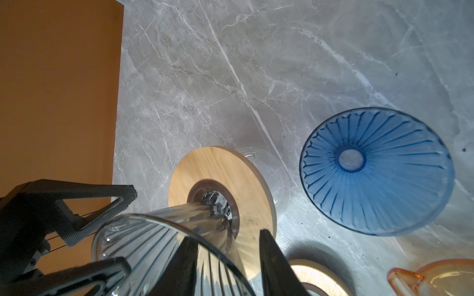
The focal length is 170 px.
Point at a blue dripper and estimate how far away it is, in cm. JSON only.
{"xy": [377, 174], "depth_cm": 16.9}
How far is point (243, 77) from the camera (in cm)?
26.8
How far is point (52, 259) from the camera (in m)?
0.470
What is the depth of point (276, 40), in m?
0.240
